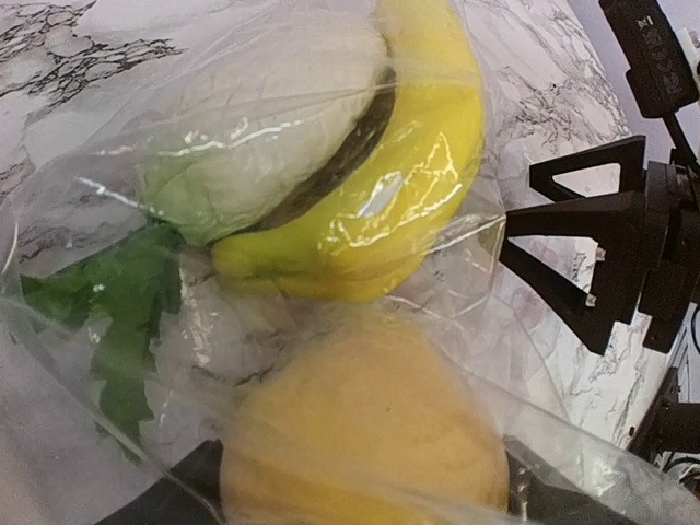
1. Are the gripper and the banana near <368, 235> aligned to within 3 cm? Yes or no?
No.
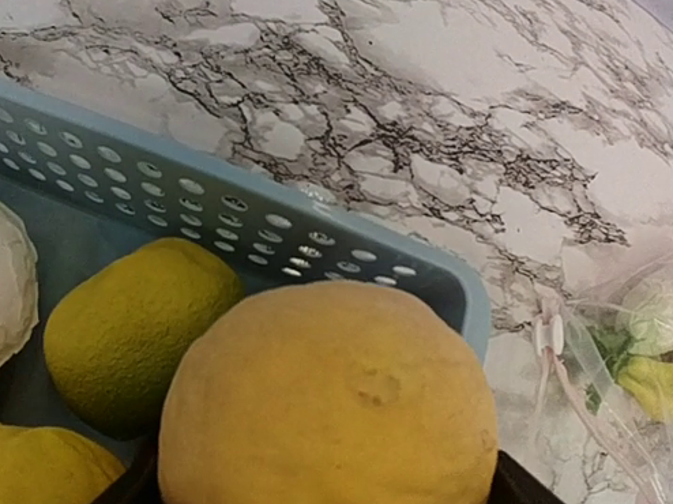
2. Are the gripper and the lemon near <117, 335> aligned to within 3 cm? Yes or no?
No.
